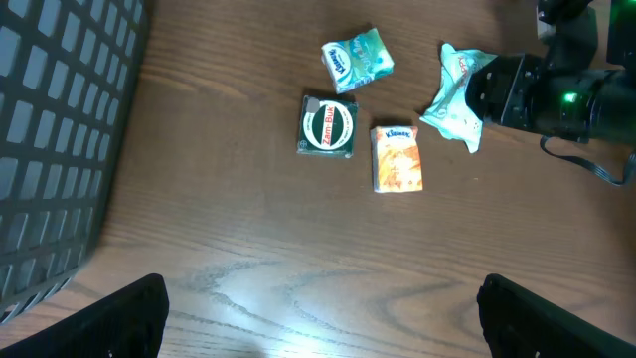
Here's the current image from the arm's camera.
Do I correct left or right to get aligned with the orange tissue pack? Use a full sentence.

The orange tissue pack is positioned to the gripper's right.

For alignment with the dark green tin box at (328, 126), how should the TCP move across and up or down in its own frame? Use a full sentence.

The alignment correction needed for the dark green tin box at (328, 126) in the gripper frame is 9 millimeters to the right and 34 millimeters down.

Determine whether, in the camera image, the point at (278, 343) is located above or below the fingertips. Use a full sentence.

In the camera image, the point at (278, 343) is below the fingertips.

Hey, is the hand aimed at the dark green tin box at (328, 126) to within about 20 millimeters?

nope

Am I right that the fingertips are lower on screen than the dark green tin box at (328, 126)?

Yep.

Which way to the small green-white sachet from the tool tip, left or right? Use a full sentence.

To line up with the small green-white sachet, the gripper must shift right.

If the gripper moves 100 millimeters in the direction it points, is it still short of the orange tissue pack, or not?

yep

